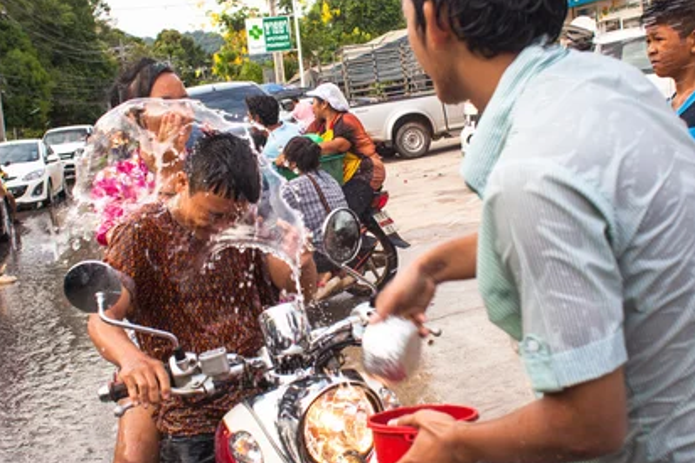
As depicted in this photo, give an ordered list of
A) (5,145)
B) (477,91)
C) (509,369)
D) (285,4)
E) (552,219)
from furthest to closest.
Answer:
(285,4) > (5,145) > (509,369) > (477,91) > (552,219)

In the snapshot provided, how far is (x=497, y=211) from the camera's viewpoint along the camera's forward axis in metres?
1.09

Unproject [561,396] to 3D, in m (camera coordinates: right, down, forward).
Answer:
(0.27, 0.21, 1.08)

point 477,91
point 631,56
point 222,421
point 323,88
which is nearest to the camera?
point 477,91

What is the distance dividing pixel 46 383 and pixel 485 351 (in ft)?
10.0

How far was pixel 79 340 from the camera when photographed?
6.88 m

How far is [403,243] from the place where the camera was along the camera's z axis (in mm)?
6542

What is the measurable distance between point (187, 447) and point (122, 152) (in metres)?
1.10

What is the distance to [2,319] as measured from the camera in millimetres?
7943

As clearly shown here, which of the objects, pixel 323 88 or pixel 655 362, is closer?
pixel 655 362

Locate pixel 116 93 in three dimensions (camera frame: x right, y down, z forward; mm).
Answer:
(-1056, -632, 3817)

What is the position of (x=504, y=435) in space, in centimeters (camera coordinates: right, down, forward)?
(21, 27, 114)

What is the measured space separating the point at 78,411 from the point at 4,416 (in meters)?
0.50

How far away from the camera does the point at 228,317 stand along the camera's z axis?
2523 mm

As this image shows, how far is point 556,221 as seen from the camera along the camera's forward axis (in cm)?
105

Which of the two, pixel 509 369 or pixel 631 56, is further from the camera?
pixel 631 56

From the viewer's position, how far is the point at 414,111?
17.6 m

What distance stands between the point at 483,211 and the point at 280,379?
118cm

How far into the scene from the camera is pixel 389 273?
6684 millimetres

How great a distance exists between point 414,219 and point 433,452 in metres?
8.81

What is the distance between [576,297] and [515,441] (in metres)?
0.22

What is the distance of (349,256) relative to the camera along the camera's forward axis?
2222 millimetres

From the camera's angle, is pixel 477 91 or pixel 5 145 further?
pixel 5 145
